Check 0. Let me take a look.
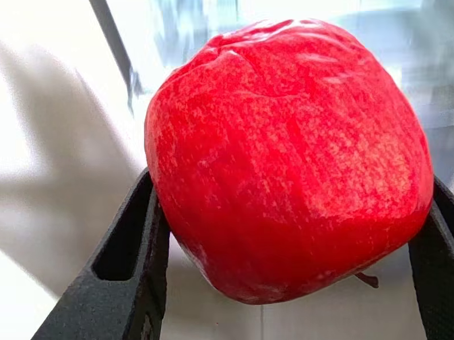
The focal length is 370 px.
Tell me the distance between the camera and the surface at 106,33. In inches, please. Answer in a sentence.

The camera is 24.0 inches from the surface at 106,33.

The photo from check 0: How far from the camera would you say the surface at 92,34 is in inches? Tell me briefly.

Around 24.3 inches.

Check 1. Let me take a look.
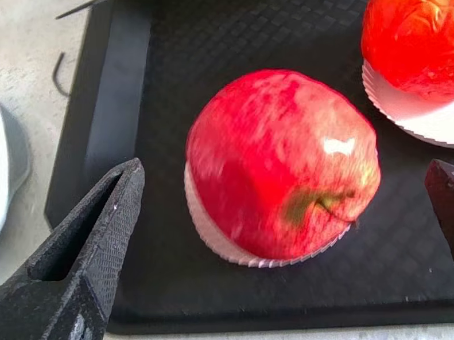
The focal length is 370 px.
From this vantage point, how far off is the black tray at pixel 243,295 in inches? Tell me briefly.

7.7 inches or so.

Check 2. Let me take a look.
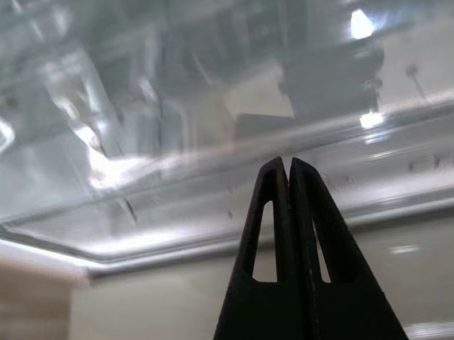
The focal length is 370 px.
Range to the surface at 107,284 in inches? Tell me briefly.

Approximately 10.9 inches.

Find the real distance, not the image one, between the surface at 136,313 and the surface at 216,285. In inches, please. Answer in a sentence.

It's about 2.5 inches.

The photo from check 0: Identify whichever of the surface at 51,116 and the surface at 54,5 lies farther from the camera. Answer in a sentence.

I'd go with the surface at 51,116.

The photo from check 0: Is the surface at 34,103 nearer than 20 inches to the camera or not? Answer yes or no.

no

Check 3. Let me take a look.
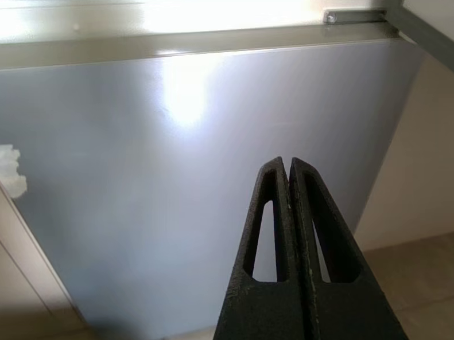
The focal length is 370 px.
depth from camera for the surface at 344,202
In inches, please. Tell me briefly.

Maybe 28.4 inches.

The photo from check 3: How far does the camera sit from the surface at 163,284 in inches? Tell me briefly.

Depth: 30.1 inches.

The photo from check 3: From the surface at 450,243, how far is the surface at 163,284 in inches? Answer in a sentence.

I'd say 37.3 inches.

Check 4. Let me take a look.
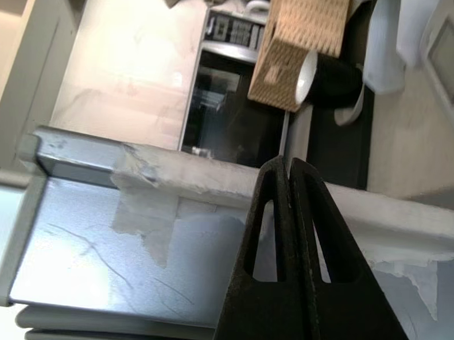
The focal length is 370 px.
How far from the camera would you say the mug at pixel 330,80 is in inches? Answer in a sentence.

I'd say 22.4 inches.

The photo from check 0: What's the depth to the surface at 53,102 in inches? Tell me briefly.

Roughly 28.4 inches from the viewpoint.

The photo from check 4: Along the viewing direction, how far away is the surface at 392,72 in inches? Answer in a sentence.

It's roughly 19.9 inches from the lens.

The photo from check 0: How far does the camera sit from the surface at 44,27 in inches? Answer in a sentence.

The camera is 24.0 inches from the surface at 44,27.

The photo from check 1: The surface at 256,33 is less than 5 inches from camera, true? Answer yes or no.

no

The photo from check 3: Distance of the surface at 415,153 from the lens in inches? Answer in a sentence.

The depth is 31.8 inches.

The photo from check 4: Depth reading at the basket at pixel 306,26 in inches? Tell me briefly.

Approximately 26.9 inches.

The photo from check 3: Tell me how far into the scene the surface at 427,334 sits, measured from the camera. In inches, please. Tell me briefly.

Close to 37.3 inches.

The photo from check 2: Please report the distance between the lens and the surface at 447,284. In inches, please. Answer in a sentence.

The depth is 7.5 inches.

